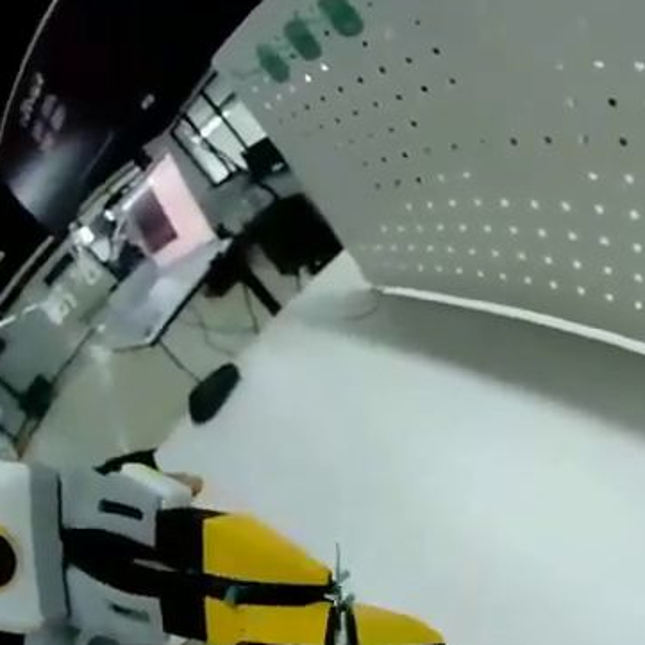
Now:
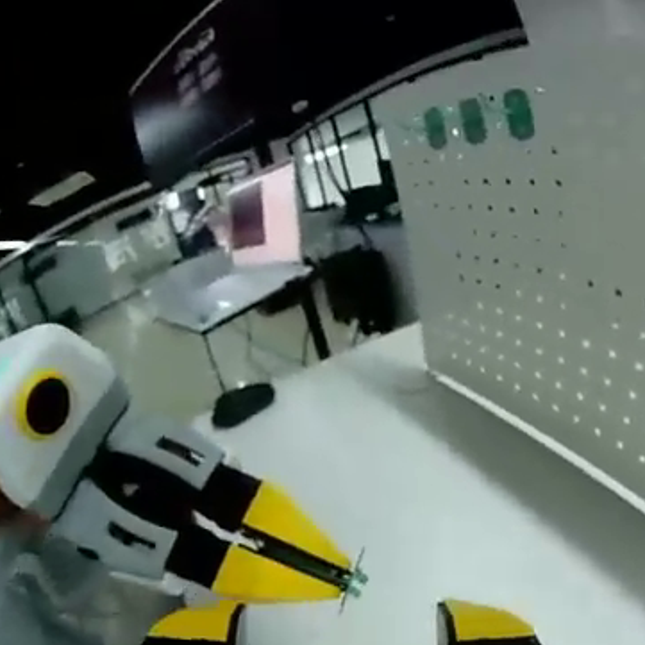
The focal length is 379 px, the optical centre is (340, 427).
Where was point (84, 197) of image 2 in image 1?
[2, 274]
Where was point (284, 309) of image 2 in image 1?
[232, 283]
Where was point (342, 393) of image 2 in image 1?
[298, 344]
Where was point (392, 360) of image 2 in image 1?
[333, 291]
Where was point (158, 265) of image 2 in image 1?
[99, 298]
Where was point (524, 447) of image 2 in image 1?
[489, 326]
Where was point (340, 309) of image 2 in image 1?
[284, 262]
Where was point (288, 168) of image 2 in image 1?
[167, 161]
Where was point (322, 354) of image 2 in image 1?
[274, 312]
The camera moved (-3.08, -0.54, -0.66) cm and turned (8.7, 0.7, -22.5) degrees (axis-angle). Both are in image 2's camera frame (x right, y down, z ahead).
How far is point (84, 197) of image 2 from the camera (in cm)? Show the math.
Same point in image 1: (2, 274)
Lens distortion: too large to triangulate
Depth ≈ 381.9 cm
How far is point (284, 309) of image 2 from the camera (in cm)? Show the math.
Same point in image 1: (232, 283)
Lens distortion: too large to triangulate
Depth ≈ 349.4 cm
